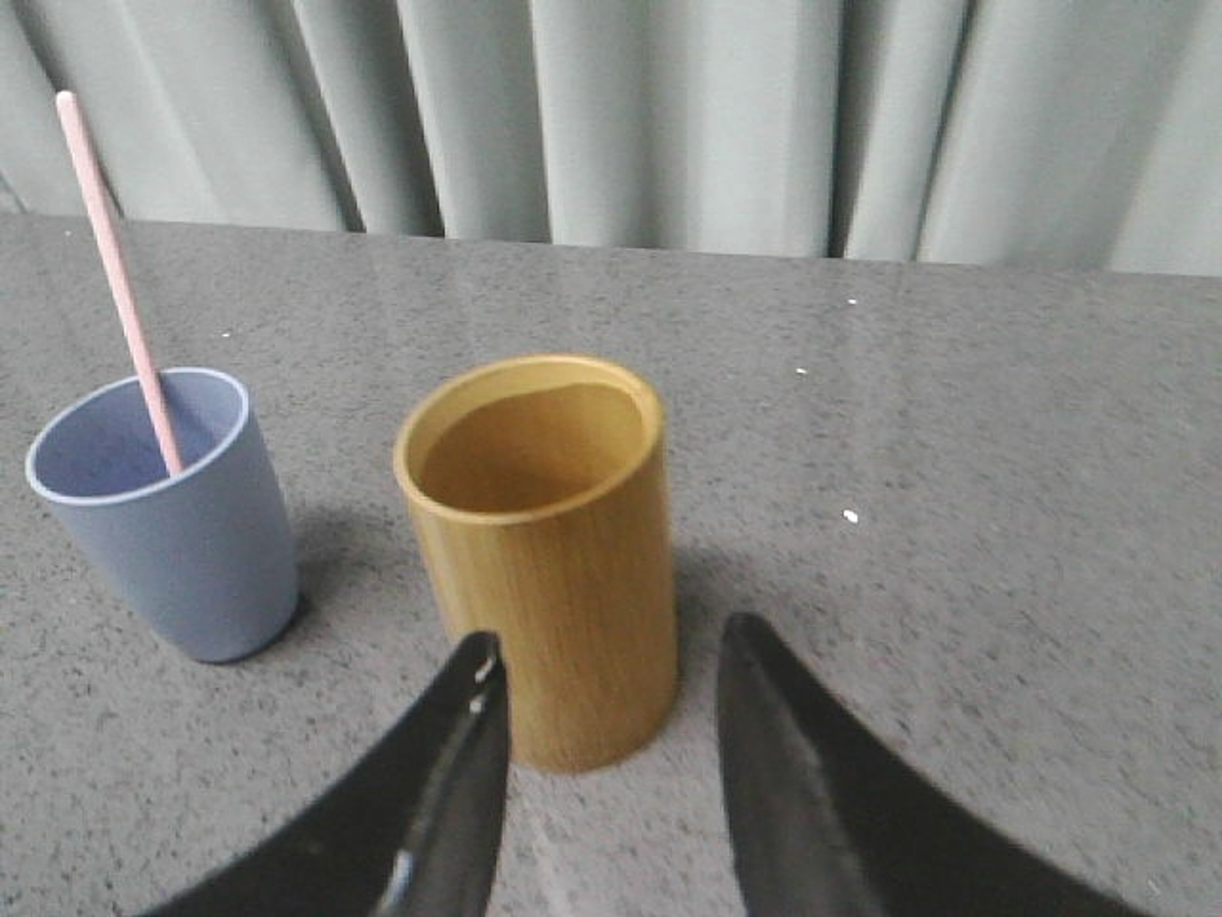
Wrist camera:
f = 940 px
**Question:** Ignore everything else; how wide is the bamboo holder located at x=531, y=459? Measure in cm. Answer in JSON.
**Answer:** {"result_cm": 7.5}

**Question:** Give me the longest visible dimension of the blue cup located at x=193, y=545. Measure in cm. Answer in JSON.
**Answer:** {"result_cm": 11.8}

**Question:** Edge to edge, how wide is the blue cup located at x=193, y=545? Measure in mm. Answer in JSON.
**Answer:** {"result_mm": 70}

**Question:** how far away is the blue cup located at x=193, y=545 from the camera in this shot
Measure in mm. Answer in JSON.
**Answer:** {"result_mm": 335}

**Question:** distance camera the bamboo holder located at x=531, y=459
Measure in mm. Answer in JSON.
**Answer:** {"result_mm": 331}

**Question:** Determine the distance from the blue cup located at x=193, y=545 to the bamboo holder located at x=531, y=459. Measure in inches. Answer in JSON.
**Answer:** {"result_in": 4.9}

